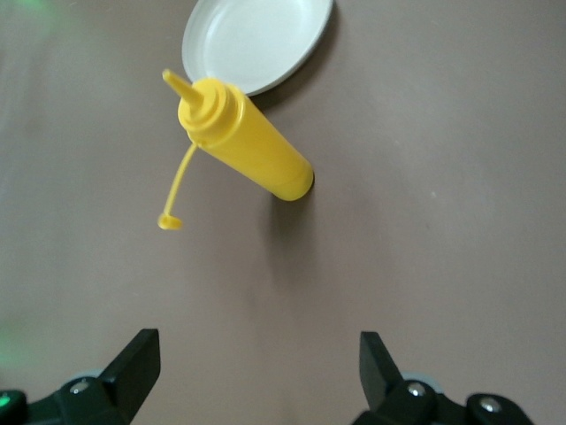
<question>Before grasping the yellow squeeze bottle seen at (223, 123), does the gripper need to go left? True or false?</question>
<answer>True.</answer>
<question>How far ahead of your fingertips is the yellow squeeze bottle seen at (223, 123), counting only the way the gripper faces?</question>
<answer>2.3 inches or so.</answer>
